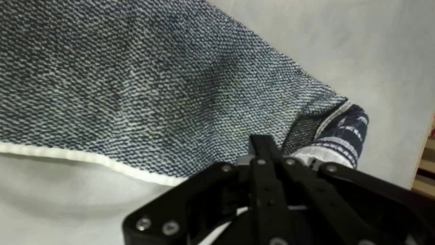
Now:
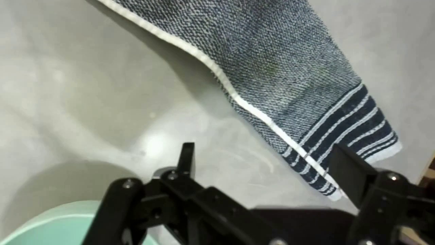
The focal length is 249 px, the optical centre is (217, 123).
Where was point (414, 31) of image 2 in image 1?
[382, 18]
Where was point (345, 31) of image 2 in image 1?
[310, 50]
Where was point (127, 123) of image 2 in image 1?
out of view
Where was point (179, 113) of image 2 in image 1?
hidden
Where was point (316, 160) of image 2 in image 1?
hidden
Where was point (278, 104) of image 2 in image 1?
hidden
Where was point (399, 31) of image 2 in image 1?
[367, 25]
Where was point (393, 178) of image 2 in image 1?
on the gripper
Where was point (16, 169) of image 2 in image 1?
out of view
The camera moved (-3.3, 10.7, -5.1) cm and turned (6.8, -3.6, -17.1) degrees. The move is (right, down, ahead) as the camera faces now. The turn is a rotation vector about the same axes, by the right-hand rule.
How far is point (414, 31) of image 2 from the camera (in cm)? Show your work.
Match in image 1: (382, 18)
Lens distortion: small
Without the rotation = (382, 18) rotated by (-6.8, 3.6, 17.1) degrees = (420, 102)
Parallax in y = 102 - 31 = 71 px
Pixels from centre = 102 - 123 = -21 px
Depth = (focal length * move down - pixels from centre * move ahead) / parallax = (249 * 10.7 - (-21) * (-5.1)) / 71 = (2664.3 - 107.1) / 71 = 2557.2 / 71 = 36.0 cm
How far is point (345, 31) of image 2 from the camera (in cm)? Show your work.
Match in image 1: (310, 50)
Lens distortion: small
Without the rotation = (310, 50) rotated by (-6.8, 3.6, 17.1) degrees = (339, 112)
Parallax in y = 112 - 31 = 81 px
Pixels from centre = 112 - 123 = -11 px
Depth = (focal length * move down - pixels from centre * move ahead) / parallax = (249 * 10.7 - (-11) * (-5.1)) / 81 = (2664.3 - 56.1) / 81 = 2608.2 / 81 = 32.2 cm
